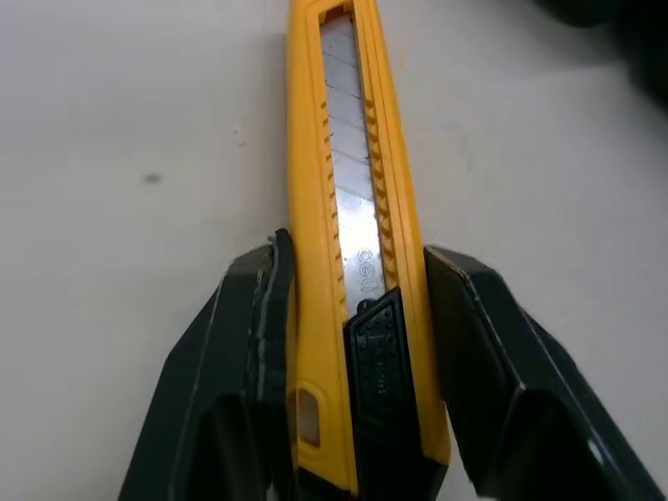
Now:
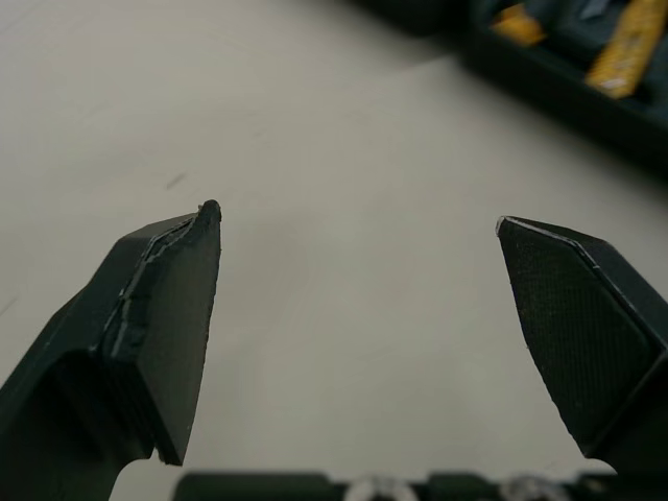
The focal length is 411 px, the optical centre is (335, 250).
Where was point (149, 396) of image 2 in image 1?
on the gripper
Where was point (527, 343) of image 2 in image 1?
on the gripper
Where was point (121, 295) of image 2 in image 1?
on the gripper
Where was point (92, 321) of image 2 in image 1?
on the gripper
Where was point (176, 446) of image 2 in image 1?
on the gripper
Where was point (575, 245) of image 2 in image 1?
on the gripper
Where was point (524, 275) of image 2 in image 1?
on the gripper
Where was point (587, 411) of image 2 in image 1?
on the gripper
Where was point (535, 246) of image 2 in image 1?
on the gripper
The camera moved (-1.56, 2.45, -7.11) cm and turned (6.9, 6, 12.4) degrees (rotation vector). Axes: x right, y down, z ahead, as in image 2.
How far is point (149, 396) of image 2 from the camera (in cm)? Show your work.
In image 1: it moves with the camera, so can't triangulate
Depth ≈ 5.8 cm
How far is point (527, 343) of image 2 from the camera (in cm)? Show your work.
In image 1: it moves with the camera, so can't triangulate
Depth ≈ 8.7 cm
